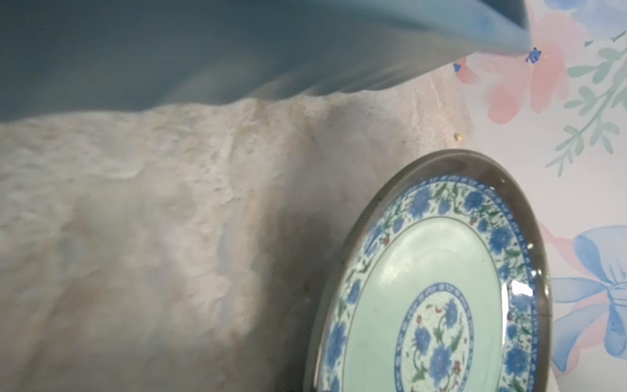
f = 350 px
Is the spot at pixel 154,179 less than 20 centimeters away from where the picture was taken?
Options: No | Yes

Yes

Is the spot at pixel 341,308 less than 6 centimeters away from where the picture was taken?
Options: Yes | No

No

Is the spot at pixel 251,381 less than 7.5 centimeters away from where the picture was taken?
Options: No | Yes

No

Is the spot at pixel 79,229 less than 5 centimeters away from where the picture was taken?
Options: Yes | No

No

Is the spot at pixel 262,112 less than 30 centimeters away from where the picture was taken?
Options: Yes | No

Yes

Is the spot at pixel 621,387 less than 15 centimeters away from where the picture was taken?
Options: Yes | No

No

